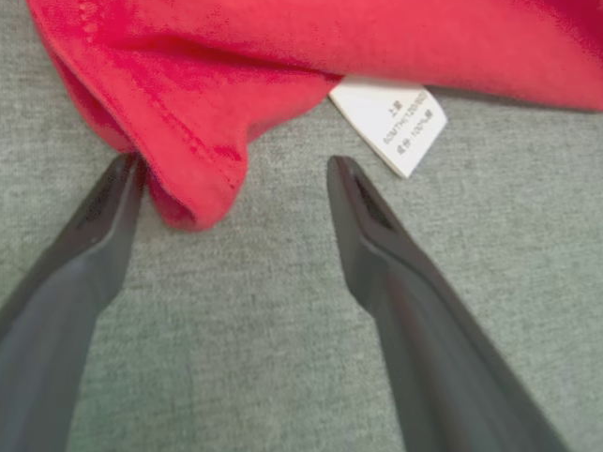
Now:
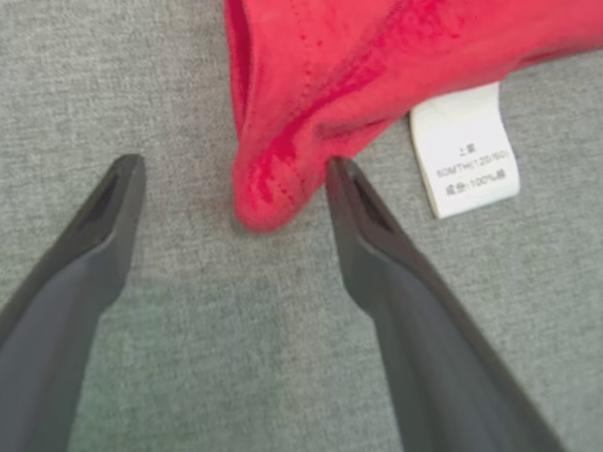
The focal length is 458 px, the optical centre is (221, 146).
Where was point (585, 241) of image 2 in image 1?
[258, 437]
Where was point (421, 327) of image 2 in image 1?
on the gripper
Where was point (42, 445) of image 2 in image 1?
on the gripper
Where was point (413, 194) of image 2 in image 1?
hidden
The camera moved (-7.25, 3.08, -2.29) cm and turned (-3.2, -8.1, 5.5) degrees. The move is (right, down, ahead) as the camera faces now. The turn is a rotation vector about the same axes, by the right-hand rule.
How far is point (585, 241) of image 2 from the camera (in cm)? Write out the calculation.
Same point in image 1: (258, 437)
Lens distortion: too large to triangulate
Depth ≈ 12.4 cm
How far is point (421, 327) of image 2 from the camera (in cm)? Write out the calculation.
Same point in image 1: it moves with the camera, so can't triangulate
Depth ≈ 6.7 cm
